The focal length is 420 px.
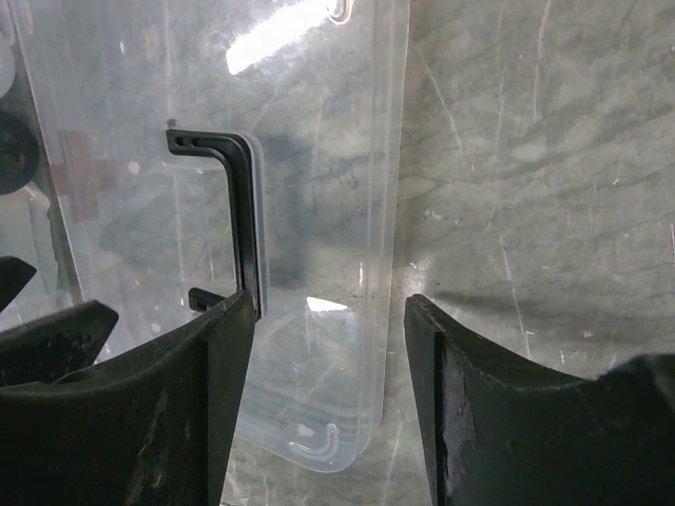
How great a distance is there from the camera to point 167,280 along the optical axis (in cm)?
22.4

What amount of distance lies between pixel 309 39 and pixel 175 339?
0.109 meters

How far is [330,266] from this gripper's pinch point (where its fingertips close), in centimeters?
2.6

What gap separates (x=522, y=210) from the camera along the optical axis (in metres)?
0.133

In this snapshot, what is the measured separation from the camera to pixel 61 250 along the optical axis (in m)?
0.260

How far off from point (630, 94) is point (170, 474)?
0.144m

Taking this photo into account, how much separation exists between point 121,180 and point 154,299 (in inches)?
2.68

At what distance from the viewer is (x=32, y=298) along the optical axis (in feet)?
0.981

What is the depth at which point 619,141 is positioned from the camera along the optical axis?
0.115 meters

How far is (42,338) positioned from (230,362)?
0.073m

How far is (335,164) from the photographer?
15.6cm

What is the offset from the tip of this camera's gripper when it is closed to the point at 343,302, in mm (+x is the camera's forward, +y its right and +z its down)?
(27, 2, 5)

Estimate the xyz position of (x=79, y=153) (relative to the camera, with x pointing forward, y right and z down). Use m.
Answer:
(0.220, -0.142, -0.052)

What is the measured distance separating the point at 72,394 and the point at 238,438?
214mm

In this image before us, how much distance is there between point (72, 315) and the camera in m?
0.148

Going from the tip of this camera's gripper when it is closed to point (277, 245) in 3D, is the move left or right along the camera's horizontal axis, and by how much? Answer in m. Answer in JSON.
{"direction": "left", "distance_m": 0.026}

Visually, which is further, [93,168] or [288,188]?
[93,168]

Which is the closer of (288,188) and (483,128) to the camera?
(483,128)

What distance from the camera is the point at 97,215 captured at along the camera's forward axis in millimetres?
231

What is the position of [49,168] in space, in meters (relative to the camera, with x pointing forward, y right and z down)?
(0.236, -0.171, -0.047)

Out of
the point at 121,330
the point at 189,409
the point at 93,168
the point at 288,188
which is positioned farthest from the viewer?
the point at 121,330

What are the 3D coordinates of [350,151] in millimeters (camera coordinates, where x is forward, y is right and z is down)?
(152, 2, -36)

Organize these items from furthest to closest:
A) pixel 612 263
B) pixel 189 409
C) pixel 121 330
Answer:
pixel 121 330 > pixel 612 263 > pixel 189 409

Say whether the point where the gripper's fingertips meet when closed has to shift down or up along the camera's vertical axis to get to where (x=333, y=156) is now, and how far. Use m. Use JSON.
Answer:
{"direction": "up", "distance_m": 0.052}

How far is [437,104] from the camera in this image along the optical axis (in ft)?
0.438

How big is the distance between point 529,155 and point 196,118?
0.134m

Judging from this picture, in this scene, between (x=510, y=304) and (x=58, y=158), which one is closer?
(x=510, y=304)
